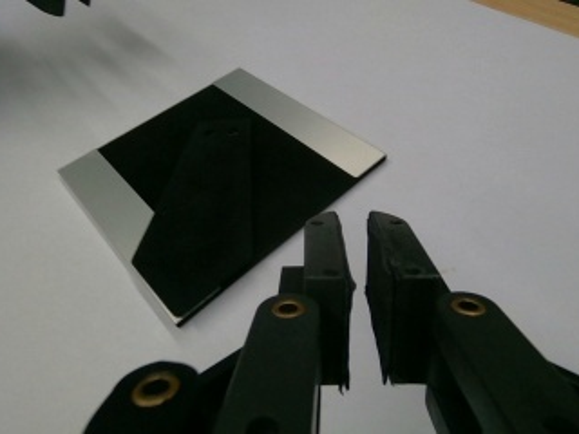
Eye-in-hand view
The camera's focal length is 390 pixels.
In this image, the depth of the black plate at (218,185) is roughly 24.6 centimeters.
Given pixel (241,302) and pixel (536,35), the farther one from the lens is pixel (536,35).
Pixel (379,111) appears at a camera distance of 28.4 centimeters.
